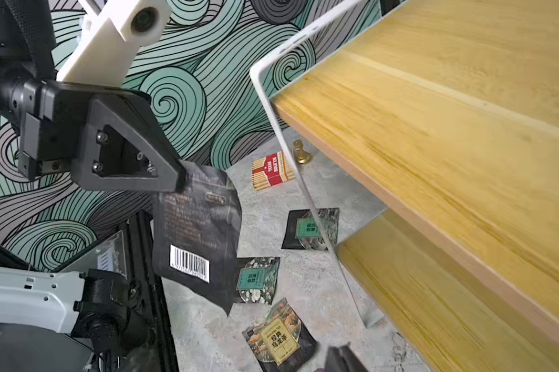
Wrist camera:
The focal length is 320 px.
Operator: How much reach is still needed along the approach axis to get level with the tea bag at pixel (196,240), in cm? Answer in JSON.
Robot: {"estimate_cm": 11.9}
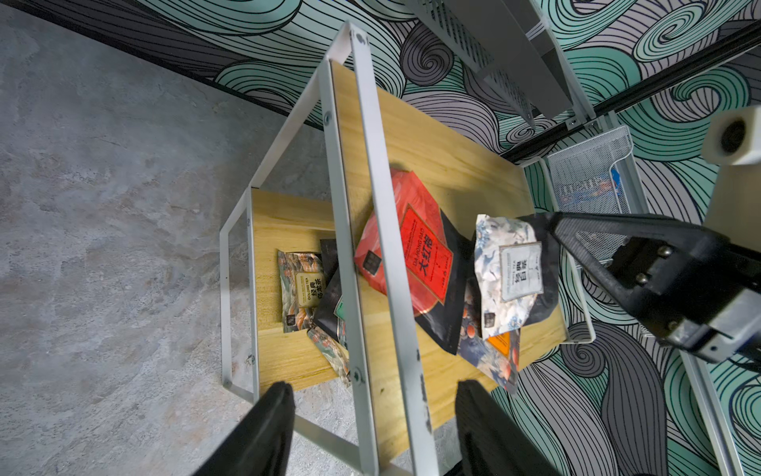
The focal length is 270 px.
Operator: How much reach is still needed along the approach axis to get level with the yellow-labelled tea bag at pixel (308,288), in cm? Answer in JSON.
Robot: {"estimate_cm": 17.6}
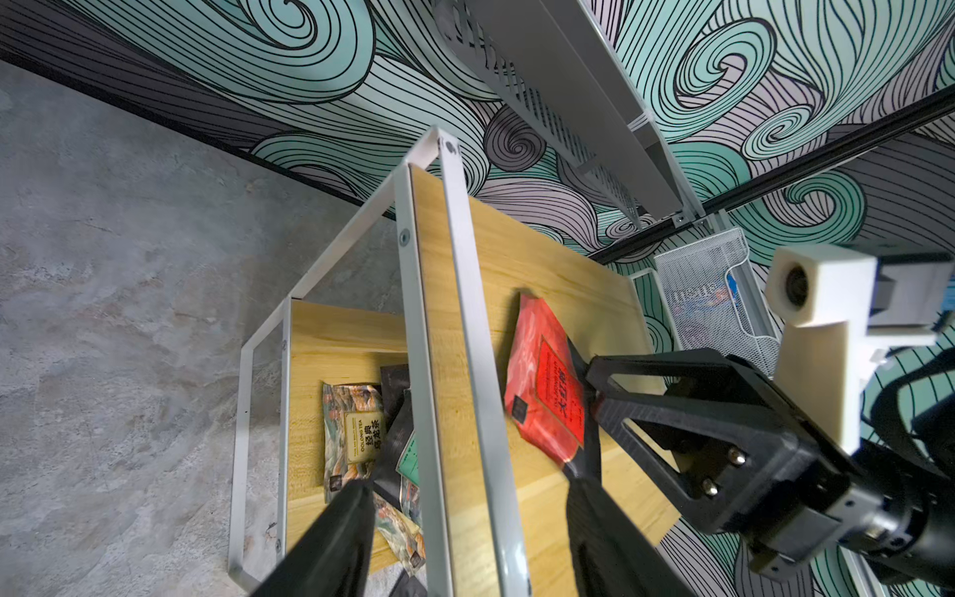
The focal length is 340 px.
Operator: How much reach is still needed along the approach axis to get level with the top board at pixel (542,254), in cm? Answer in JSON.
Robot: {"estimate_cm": 15.5}
